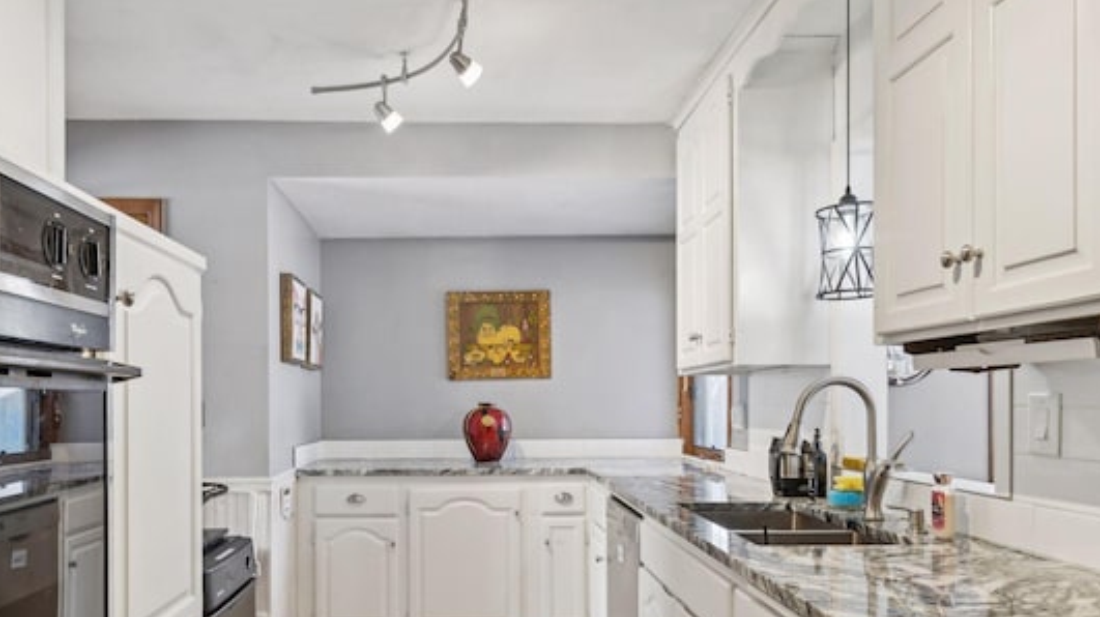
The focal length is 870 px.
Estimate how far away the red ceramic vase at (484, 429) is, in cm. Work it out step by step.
Edge pixels: (487, 402), (487, 463)
True size ≈ 30.2 cm
Size in the image = 463 - 402 = 61 px
Depth = focal length * true size / size in the image = 870 * 30.2 / 61 = 430.7 cm
